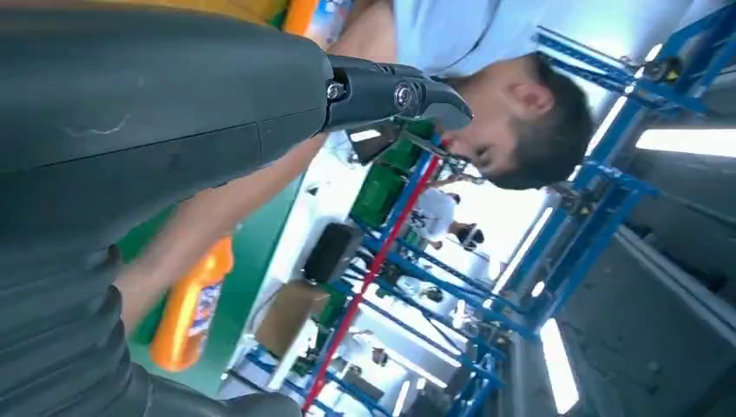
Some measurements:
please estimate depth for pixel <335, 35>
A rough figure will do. ~53 centimetres
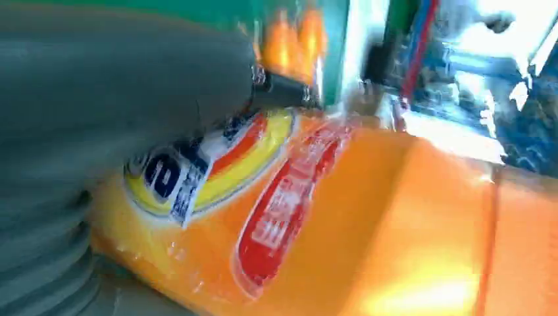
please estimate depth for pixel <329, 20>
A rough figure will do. ~67 centimetres
